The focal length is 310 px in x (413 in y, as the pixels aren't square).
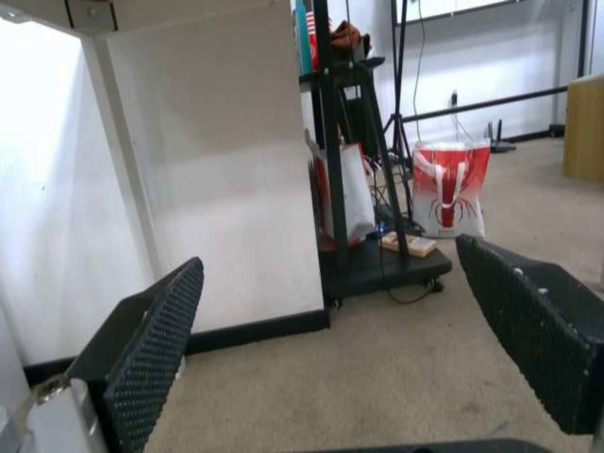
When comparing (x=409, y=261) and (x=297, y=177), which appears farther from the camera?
(x=409, y=261)

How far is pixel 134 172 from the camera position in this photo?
74.2 centimetres

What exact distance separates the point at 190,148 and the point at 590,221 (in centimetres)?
154.9

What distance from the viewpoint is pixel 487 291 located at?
4.06 inches

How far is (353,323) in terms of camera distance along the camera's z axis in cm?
93.2

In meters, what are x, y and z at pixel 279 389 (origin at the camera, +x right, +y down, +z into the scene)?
(-0.064, 0.288, 0.748)

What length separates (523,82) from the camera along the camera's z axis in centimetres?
286.0

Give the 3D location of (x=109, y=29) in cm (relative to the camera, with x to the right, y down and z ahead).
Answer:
(-40.7, -31.5, 62.3)

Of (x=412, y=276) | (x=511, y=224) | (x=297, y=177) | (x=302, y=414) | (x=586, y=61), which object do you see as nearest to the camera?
(x=302, y=414)

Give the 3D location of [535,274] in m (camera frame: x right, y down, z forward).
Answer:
(0.066, 0.009, 0.087)

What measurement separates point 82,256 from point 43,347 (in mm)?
275

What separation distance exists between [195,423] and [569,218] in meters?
1.565

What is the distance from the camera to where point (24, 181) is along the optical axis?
31.49 inches

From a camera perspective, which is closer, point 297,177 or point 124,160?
point 124,160

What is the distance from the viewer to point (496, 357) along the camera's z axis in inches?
28.26

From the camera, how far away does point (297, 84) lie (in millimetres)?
782

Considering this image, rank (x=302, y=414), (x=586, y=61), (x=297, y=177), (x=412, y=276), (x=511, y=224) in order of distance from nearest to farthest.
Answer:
1. (x=302, y=414)
2. (x=297, y=177)
3. (x=412, y=276)
4. (x=511, y=224)
5. (x=586, y=61)

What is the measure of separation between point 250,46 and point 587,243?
4.165 feet

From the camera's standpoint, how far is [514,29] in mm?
2749

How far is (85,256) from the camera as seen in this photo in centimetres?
85.4

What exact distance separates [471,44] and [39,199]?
3.205m

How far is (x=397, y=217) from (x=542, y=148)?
7.803 feet

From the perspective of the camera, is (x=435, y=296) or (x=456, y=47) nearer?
(x=435, y=296)
